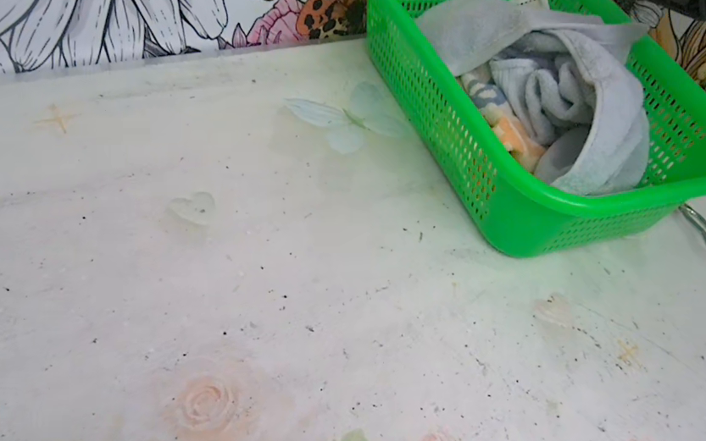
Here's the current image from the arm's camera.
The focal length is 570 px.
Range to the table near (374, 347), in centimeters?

39.7 cm.

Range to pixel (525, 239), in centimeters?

45.7 cm.

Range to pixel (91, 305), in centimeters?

37.5 cm.

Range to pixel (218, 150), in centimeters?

49.7 cm.

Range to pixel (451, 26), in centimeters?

58.0 cm.

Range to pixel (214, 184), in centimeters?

47.0 cm.

